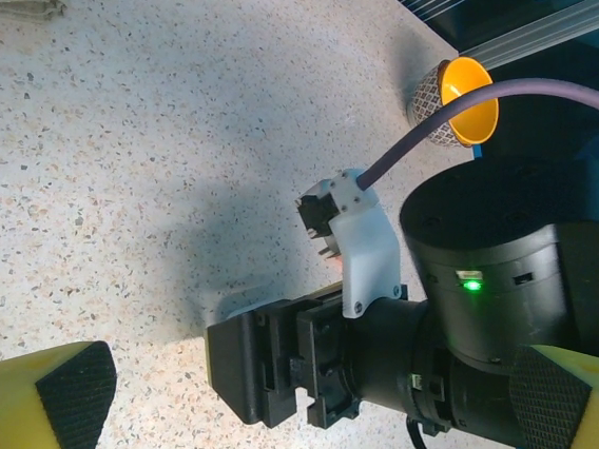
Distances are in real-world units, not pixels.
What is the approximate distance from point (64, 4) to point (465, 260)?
23.8 cm

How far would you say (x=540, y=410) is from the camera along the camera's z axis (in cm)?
8.4

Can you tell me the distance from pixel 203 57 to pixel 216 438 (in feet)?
0.905

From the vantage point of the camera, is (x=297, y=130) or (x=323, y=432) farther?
(x=297, y=130)

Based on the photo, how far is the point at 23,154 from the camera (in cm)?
21.8

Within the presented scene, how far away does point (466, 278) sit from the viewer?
0.417 feet

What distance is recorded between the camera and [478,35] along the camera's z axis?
71.0 centimetres

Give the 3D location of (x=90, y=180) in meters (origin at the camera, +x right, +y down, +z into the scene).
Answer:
(-0.123, -0.026, 0.241)

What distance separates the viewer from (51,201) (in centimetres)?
22.5

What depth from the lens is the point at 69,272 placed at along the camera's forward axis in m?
0.227

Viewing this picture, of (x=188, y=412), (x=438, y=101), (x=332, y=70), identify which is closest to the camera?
(x=188, y=412)

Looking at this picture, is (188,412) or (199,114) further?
(199,114)

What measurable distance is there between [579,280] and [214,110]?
268mm

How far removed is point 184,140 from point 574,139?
664 mm

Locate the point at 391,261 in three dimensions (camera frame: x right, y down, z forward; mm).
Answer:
(53, 21, 235)

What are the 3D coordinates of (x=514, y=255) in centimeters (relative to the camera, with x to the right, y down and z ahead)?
(6.2, 0.9, 11.8)

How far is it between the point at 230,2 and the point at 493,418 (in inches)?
13.77

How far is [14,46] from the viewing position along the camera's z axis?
222mm

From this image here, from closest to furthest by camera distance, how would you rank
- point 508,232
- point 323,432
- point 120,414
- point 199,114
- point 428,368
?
point 508,232, point 428,368, point 120,414, point 199,114, point 323,432

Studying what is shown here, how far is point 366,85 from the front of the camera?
484 millimetres

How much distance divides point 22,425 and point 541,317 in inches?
5.33

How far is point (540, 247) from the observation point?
11.7 centimetres
